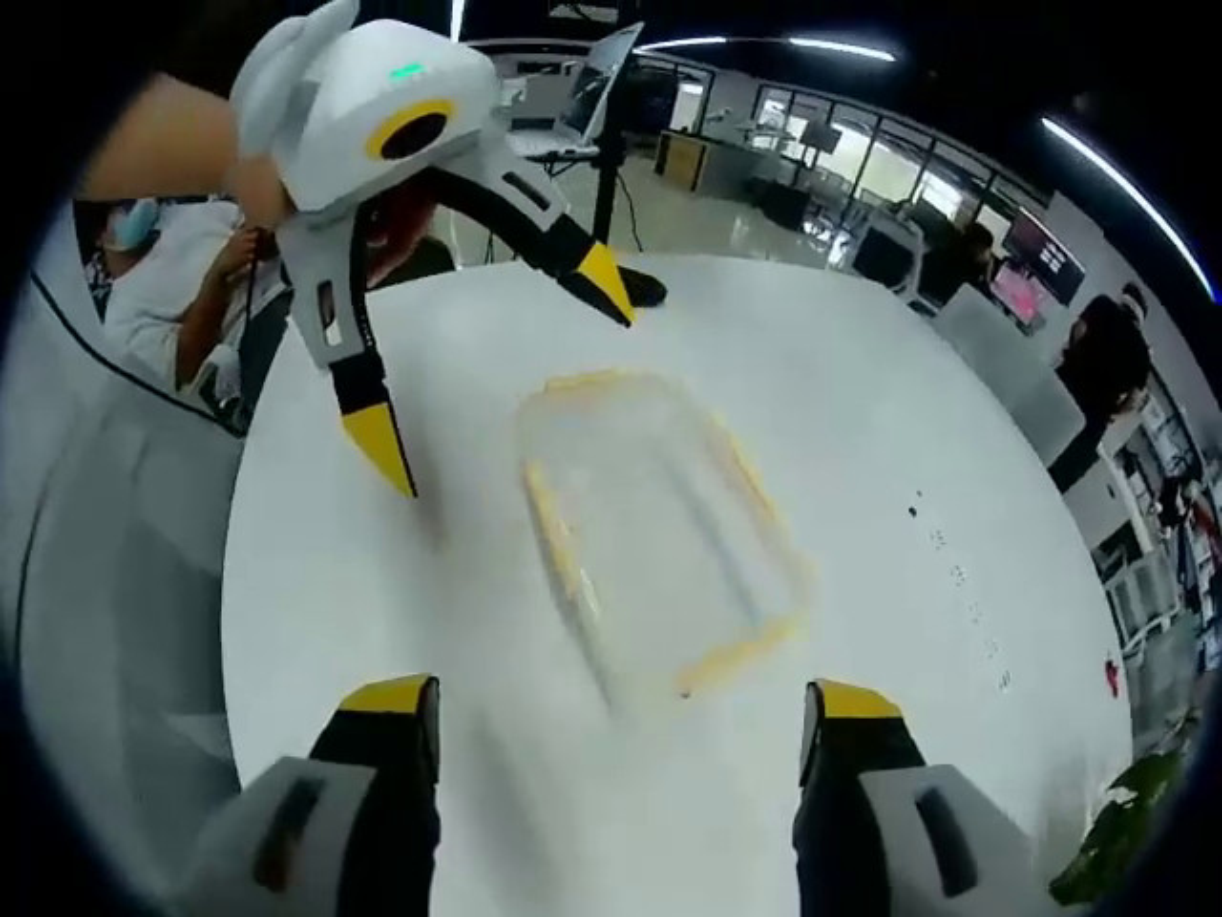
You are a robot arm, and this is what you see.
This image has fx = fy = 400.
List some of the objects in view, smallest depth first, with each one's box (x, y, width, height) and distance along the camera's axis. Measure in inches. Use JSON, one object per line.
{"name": "clear plastic container", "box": [517, 371, 296, 338], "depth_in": 10.2}
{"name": "white chair", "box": [844, 208, 82, 94], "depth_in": 93.7}
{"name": "office desk", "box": [655, 130, 109, 71], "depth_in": 124.0}

